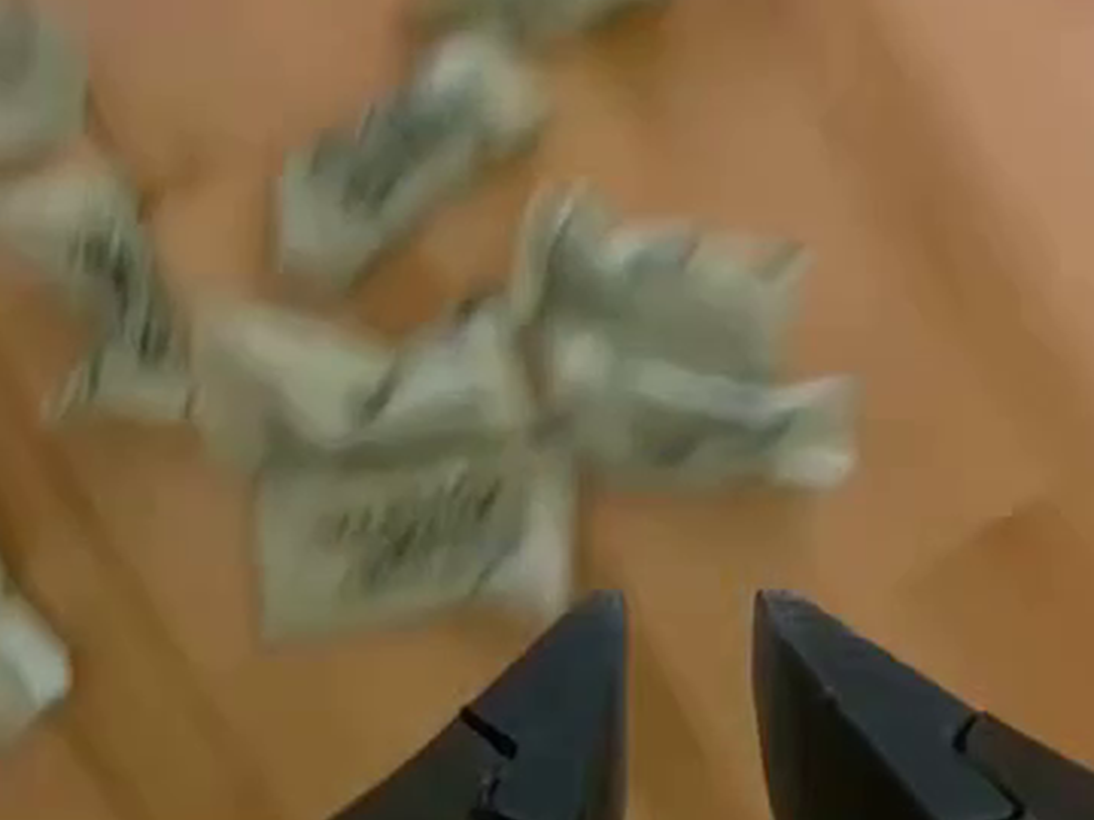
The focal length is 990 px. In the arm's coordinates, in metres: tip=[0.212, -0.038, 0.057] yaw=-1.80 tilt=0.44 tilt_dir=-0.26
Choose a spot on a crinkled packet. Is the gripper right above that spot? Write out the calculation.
Crinkled packet: at (390, 165)
Where the gripper would land: (669, 608)
Error right in the image ≈ -0.051 m
Error up in the image ≈ 0.082 m
Image right, in the arm's axes = (cos(yaw), sin(yaw)) = (cos(-1.80), sin(-1.80)) = (-0.227, -0.974)
Image up, in the arm's axes = (-sin(yaw), cos(yaw)) = (0.974, -0.227)
Move = error right × image right + error up × image up = -0.051 × (-0.227, -0.974) + 0.082 × (0.974, -0.227) = (0.091, 0.031) m
Target = tip + move = (0.212, -0.038) + (0.091, 0.031) = (0.303, -0.007) m
Length of the move = √(0.091² + 0.031²) = 0.096 m
Lined up (within 0.02 m)? 0.096 ≥ 0.02, so no
